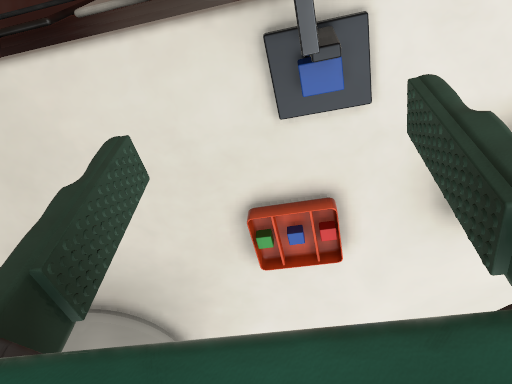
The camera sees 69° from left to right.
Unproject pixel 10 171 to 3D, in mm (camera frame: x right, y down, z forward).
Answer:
(-384, -32, 584)

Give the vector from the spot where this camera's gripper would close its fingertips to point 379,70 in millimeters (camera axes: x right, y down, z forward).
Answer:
(149, -127, 316)

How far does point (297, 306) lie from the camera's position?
747 mm

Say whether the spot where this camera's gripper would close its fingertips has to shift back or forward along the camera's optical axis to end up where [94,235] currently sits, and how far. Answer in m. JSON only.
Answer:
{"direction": "back", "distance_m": 0.029}

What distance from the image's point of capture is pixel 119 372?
0.162ft

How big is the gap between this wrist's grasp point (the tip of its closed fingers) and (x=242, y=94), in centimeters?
36.0

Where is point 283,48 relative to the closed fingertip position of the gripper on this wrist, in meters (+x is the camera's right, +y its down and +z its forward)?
(0.029, -0.146, 0.295)

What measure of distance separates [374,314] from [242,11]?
60.9 centimetres

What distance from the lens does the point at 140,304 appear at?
0.770 meters

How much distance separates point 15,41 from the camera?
96.4 centimetres

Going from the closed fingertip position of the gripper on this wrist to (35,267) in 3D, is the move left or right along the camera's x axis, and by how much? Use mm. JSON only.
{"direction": "left", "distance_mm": 58}

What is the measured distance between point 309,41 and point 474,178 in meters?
0.308

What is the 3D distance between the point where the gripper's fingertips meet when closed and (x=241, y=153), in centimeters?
40.0

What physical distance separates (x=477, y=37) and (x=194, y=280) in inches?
23.02

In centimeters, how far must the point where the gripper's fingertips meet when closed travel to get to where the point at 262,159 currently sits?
40.3

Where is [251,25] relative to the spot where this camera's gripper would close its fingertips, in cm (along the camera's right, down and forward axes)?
(-0.9, -17.3, 29.3)

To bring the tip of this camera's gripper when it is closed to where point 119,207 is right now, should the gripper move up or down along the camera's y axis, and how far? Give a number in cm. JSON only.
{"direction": "down", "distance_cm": 2.8}

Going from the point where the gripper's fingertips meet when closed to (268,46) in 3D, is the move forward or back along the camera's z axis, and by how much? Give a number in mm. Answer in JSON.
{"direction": "forward", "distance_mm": 295}

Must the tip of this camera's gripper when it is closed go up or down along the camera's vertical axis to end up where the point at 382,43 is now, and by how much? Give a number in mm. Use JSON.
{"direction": "up", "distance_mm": 153}

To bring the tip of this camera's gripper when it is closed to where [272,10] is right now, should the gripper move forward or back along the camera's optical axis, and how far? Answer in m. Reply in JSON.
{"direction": "forward", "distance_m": 0.282}
